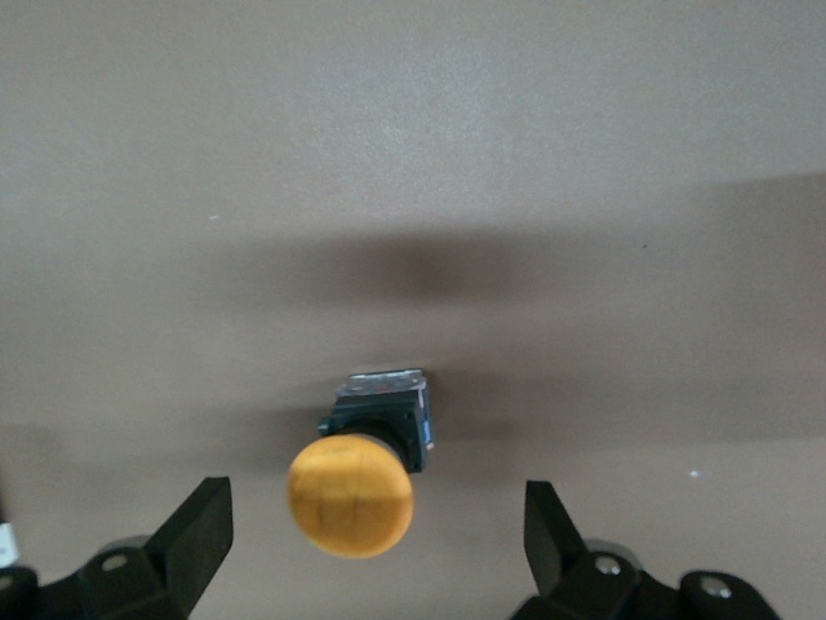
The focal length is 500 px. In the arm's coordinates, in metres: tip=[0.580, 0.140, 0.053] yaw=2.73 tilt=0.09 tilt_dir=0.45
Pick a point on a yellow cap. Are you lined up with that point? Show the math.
Yellow cap: at (350, 495)
Going straight down, the gripper lands at: (383, 493)
Error right in the picture ≈ -0.006 m
Error up in the picture ≈ 0.012 m
Picture right, in the arm's axes = (cos(yaw), sin(yaw)) = (cos(2.73), sin(2.73)) = (-0.916, 0.400)
Picture up, in the arm's axes = (-sin(yaw), cos(yaw)) = (-0.400, -0.916)
Move = error right * picture right + error up * picture up = -0.006 * (-0.916, 0.400) + 0.012 * (-0.400, -0.916) = (0.001, -0.013) m
Target = tip + move = (0.580, 0.140) + (0.001, -0.013) = (0.581, 0.127) m
Distance to move = sqrt(0.001^2 + (-0.013)^2) = 0.013 m
Lined up (within 0.02 m)? 0.013 < 0.02, so yes
